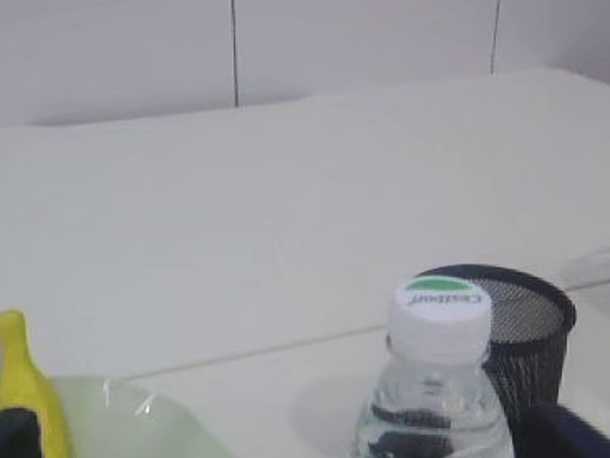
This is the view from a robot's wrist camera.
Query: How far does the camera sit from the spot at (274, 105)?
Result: 110.0 cm
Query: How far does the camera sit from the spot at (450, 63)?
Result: 120.1 cm
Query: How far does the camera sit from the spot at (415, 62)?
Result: 117.6 cm
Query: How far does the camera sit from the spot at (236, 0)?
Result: 103.3 cm
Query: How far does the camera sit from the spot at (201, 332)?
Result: 57.3 cm
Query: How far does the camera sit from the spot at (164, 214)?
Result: 76.0 cm
